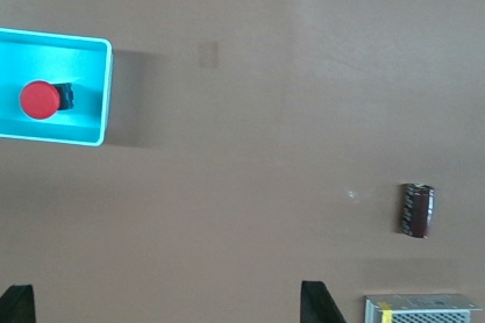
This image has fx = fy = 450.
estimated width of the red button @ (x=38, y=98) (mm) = 39
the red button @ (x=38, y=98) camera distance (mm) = 444
